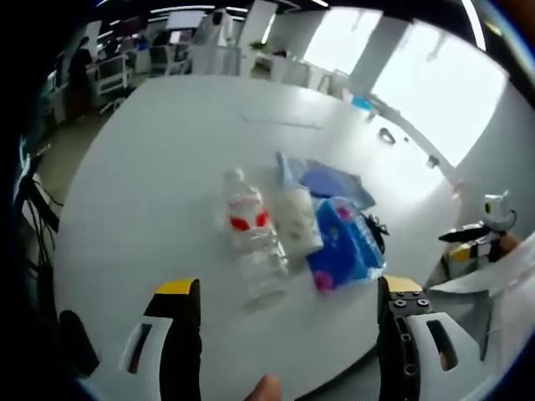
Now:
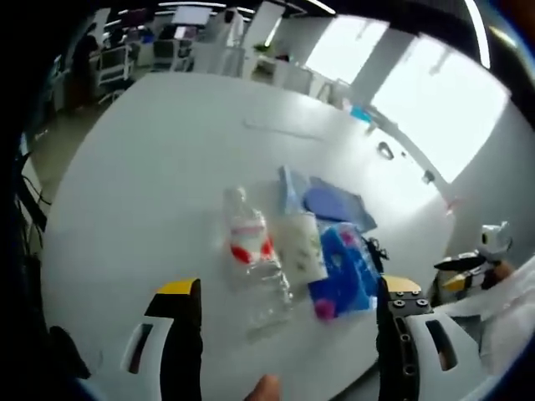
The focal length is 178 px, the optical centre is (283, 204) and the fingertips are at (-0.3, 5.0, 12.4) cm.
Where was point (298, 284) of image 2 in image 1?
[295, 254]
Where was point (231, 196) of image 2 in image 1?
[230, 178]
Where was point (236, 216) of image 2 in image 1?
[234, 194]
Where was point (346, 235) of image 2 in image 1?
[343, 209]
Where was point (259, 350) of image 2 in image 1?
[259, 321]
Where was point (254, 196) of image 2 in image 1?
[253, 180]
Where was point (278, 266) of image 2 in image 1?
[274, 234]
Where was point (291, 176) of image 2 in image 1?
[288, 161]
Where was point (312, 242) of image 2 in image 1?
[304, 213]
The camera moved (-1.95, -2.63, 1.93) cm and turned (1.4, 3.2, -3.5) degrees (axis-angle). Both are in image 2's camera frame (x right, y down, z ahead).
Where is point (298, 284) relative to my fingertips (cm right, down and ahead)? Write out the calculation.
Same point in image 1: (295, 254)
Lens distortion: too large to triangulate
Depth by eye ≈ 18.3 cm
Right of the camera ≈ 1.7 cm
Down from the camera ≈ 8.9 cm
From the fingertips = (right, down, depth) − fingertips = (1.7, 8.9, 18.3) − (-0.3, 5.0, 12.4) = (2.0, 3.9, 5.9) cm
Is that point where the fingertips would close? no
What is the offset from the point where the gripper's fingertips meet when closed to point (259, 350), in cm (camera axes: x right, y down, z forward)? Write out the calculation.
Same point in image 1: (259, 321)
Lens distortion: too large to triangulate
Depth by eye ≈ 14.9 cm
Right of the camera ≈ -2.7 cm
Down from the camera ≈ 16.5 cm
From the fingertips = (right, down, depth) − fingertips = (-2.7, 16.5, 14.9) − (-0.3, 5.0, 12.4) = (-2.4, 11.5, 2.5) cm
Is that point where the fingertips would close? no
